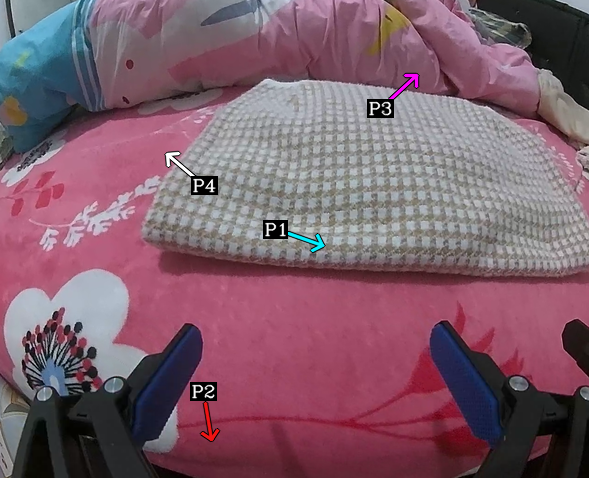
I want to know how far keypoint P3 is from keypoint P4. approx 45.0 centimeters
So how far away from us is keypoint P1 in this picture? It's about 21.6 centimeters away.
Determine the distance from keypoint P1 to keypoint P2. About 16.4 centimeters, straight-line.
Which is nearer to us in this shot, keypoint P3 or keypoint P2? That's keypoint P2.
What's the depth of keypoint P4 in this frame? Estimated at 34.4 centimeters.
